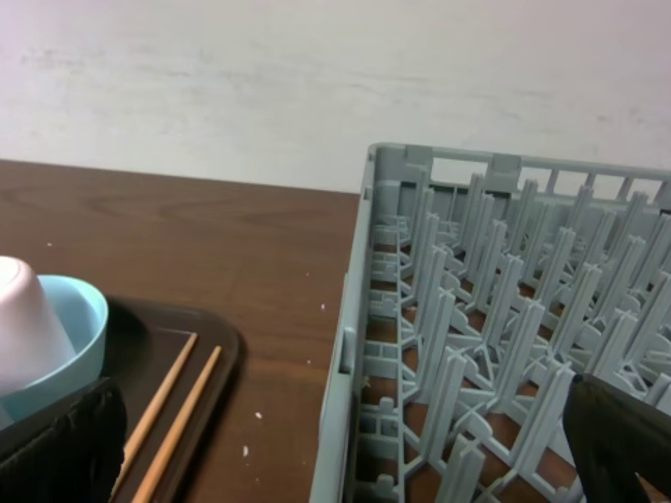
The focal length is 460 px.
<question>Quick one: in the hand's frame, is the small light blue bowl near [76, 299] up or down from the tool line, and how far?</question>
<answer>The gripper should go 90 mm down.</answer>
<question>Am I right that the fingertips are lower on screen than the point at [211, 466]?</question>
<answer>No.</answer>
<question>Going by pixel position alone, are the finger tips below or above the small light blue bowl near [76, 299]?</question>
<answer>In the picture, the finger tips are below the small light blue bowl near [76, 299].</answer>
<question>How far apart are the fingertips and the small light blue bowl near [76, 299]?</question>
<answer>Close to 280 mm.</answer>
